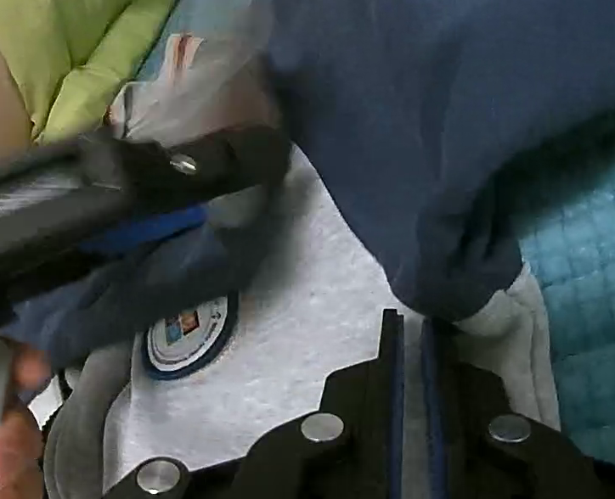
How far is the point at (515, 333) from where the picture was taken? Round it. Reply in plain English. It's roughly 11 centimeters from the lens.
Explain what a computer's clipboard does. It temporarily holds copied or cut data so that it can be pasted elsewhere.
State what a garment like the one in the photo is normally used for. It is normally worn on the upper body to keep warm.
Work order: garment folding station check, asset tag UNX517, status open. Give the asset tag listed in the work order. The asset tag is UNX517.
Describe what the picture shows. Black gripper jaws are over a grey and navy garment with a round badge, lying on a teal quilted cover, with some bright green fabric in the corner.
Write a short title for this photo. Grippers Handling a Sweatshirt
